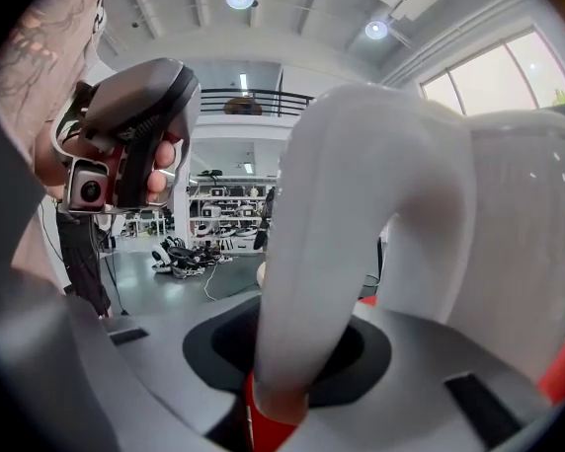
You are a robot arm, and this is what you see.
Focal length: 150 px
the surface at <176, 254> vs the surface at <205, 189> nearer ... The surface at <176, 254>.
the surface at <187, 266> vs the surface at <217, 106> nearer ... The surface at <187, 266>.
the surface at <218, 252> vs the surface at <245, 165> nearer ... The surface at <218, 252>.
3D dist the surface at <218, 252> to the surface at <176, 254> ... 0.75 m.
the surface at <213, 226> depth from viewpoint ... 2.90 m.
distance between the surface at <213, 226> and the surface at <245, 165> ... 2.30 m.
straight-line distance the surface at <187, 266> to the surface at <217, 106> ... 3.32 m.
